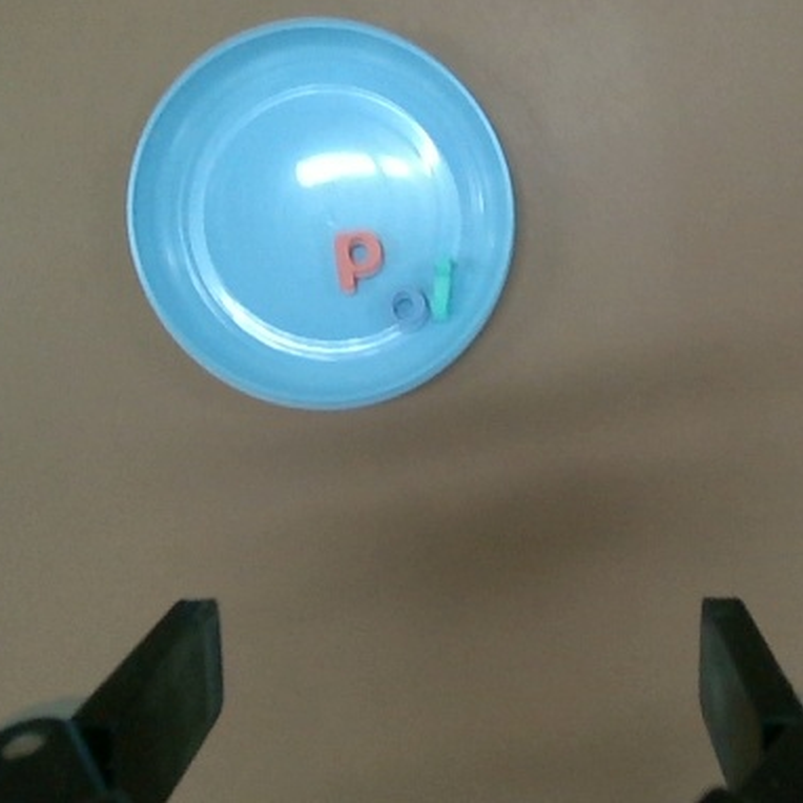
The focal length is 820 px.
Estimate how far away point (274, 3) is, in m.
0.43
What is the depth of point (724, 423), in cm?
45.4
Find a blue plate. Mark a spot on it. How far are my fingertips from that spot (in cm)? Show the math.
Where the fingertips would meet: at (464, 615), depth ≈ 16.4 cm
Blue plate: at (320, 204), depth ≈ 43.6 cm
Ahead = object depth − fingertip depth = 43.6 − 16.4 = 27.2 cm
Right of the fingertips ≈ -9.4 cm
Down from the fingertips ≈ -11.7 cm
Distance = √(ahead² + right² + down²) = √(27.2² + (-9.4)² + (-11.7)²) = 31.1 cm
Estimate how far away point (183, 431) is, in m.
0.45
